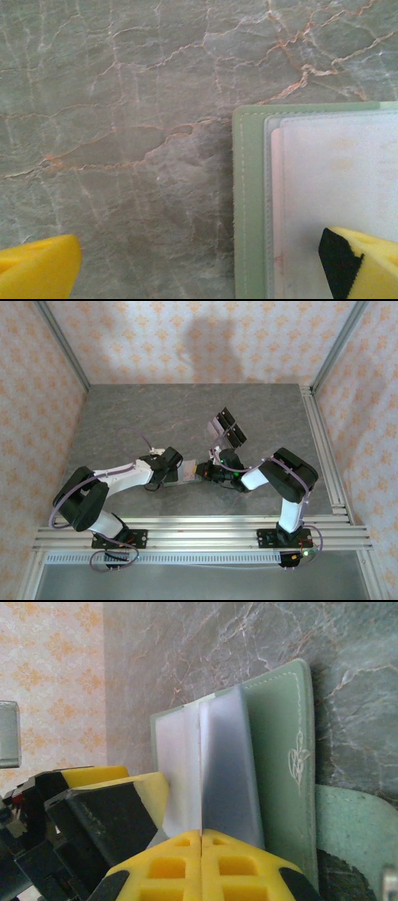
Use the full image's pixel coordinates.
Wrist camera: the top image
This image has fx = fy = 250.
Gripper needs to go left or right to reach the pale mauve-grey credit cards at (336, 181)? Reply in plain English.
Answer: To bring the tool in line with the pale mauve-grey credit cards at (336, 181), nudge it right.
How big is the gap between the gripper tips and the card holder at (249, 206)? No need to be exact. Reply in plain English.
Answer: Measured at the fingertips, my distance to the card holder at (249, 206) is 3 cm.
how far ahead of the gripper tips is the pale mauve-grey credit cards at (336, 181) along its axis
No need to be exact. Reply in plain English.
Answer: The fingertips would draw even with the pale mauve-grey credit cards at (336, 181) after a forward move of 1 cm.
